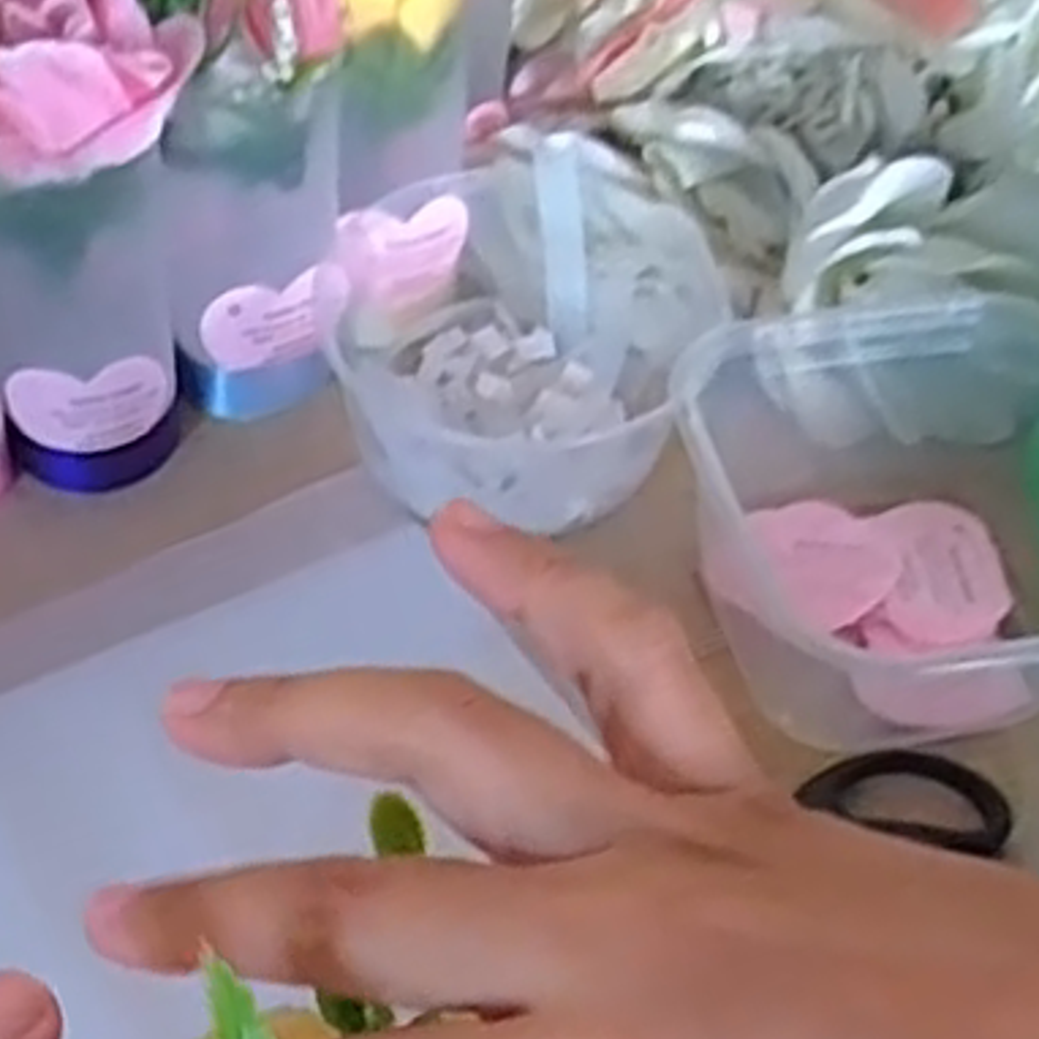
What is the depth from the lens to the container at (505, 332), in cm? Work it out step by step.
Edge pixels: (337, 321), (729, 321)
Physical size across the line of sight ≈ 11.6 cm
Size in the image = 729 - 337 = 392 px
Focal length ≈ 1570 px
Depth = focal length × physical size / size in the image = 1570 × 11.6 / 392 = 46.5 cm
